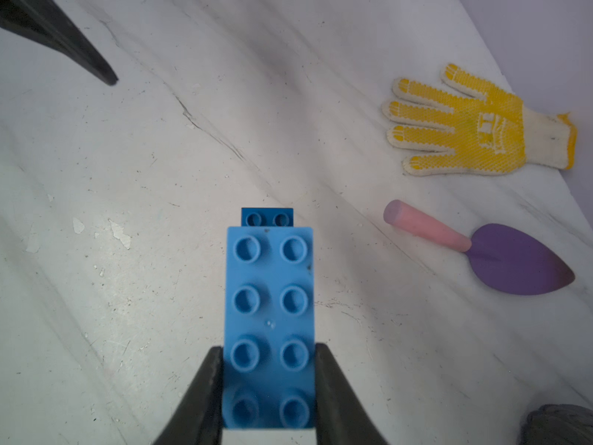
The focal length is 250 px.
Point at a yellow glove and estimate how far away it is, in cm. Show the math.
Location: (486, 135)
Edges: (478, 78), (479, 173)
Span in pixels = √((479 − 478)² + (173 − 78)²) = 95 px
Real span ≈ 12.9 cm
Depth = focal length × real span ÷ span in pixels = 250 × 12.9 ÷ 95 = 33.9 cm
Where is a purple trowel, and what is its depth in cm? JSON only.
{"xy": [513, 263], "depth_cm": 27.9}
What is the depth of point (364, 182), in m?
0.30
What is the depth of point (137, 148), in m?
0.30
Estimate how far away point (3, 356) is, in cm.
24.3
